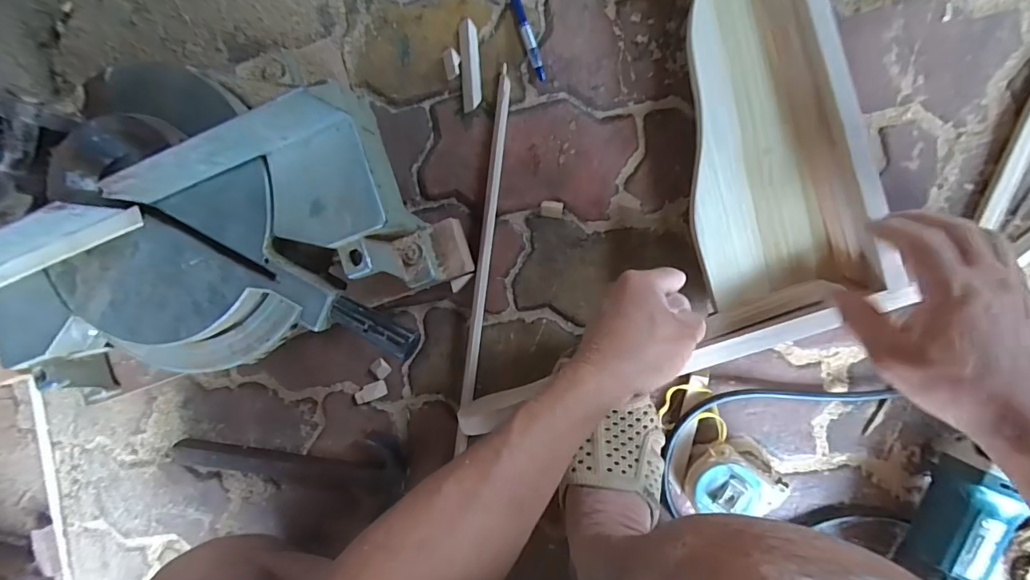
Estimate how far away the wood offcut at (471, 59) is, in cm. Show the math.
Edges: (467, 17), (473, 110)
Actual size ≈ 9.8 cm
Size in the image = √((473 - 467)² + (110 - 17)²) = 93 px
Focal length ≈ 450 px
Depth = focal length · actual size / size in the image = 450 · 9.8 / 93 = 47.4 cm
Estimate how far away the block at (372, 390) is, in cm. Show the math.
Edges: (354, 399), (386, 386)
Actual size ≈ 4.1 cm
Size in the image = √((386 - 354)² + (399 - 386)²) = 35 px
Depth = focal length · actual size / size in the image = 450 · 4.1 / 35 = 52.7 cm
